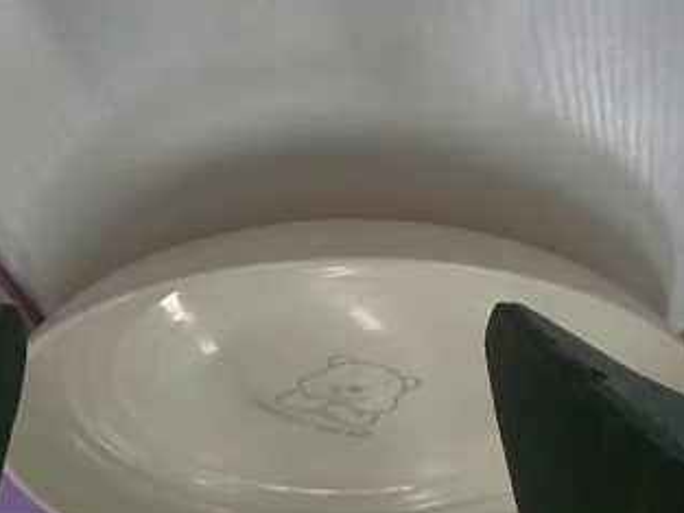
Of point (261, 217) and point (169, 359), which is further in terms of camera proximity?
point (169, 359)

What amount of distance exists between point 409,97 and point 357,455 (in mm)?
165

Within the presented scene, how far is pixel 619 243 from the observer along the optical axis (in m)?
0.214

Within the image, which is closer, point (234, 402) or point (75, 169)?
point (75, 169)

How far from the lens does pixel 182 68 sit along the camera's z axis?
0.166m

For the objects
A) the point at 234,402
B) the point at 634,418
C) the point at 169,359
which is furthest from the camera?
the point at 234,402

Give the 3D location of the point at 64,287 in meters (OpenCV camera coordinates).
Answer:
(-0.073, 0.008, 0.221)

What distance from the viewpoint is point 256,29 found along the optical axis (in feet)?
0.522

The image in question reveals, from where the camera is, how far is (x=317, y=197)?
0.648ft

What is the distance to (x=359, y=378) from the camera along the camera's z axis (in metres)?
0.261

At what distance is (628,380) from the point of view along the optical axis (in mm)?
109

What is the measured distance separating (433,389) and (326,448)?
0.168 feet

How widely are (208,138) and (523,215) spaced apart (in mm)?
76

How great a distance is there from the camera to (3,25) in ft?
0.510

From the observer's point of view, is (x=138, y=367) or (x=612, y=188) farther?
(x=138, y=367)

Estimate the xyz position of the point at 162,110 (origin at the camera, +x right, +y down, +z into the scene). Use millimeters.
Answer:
(-37, -30, 174)

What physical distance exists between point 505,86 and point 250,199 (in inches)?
2.47

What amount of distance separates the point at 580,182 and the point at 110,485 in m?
0.191

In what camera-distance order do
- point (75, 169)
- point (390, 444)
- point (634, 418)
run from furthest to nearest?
point (390, 444), point (75, 169), point (634, 418)

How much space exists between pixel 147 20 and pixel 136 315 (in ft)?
0.309

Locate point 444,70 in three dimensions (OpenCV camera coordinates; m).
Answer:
(0.020, -0.037, 0.169)

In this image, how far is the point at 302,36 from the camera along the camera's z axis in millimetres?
161

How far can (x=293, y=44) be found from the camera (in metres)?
0.162
